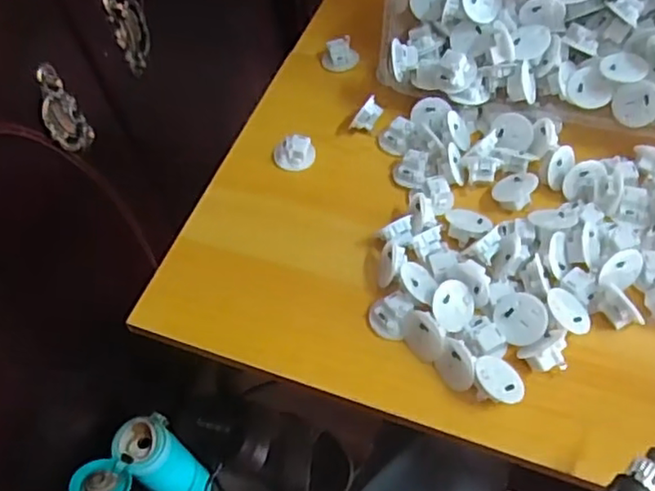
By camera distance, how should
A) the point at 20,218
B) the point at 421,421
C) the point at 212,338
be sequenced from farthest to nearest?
the point at 20,218, the point at 212,338, the point at 421,421

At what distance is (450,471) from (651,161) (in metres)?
0.265

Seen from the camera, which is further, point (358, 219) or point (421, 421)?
point (358, 219)

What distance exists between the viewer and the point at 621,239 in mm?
432

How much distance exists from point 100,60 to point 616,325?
0.464 m

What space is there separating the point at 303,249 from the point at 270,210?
0.145 ft

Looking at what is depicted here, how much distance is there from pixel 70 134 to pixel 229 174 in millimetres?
144

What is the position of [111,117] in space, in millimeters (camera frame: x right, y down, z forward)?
(-202, -120, 594)

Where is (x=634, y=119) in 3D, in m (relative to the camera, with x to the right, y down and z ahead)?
(0.223, -0.091, 0.461)

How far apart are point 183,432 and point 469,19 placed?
64.2cm

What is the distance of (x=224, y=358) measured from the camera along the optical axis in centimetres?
42.8

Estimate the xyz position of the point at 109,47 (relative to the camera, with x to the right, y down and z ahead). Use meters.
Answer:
(-0.191, -0.174, 0.560)

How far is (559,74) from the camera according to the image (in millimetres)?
474

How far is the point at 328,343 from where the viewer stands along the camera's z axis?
43.2cm

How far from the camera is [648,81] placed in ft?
1.473

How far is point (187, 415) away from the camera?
0.866m

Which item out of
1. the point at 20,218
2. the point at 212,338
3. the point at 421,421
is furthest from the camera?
the point at 20,218

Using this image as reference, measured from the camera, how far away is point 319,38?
577 millimetres

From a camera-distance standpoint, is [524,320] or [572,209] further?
[572,209]

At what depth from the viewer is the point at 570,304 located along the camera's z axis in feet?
1.339

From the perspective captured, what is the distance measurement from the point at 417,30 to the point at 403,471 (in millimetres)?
335

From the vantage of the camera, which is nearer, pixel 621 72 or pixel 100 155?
pixel 621 72

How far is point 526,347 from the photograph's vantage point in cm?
39.9
